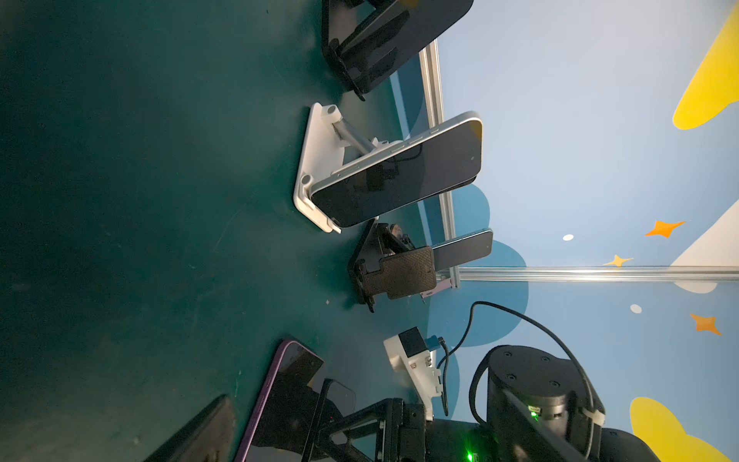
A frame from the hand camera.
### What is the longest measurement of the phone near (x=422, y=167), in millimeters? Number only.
145

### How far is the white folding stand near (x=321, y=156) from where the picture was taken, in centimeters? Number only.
25.2

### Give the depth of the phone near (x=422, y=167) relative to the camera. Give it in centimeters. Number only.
21.4

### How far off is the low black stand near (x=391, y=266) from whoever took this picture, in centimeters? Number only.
31.4

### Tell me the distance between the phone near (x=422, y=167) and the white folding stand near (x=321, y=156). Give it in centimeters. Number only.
10.0

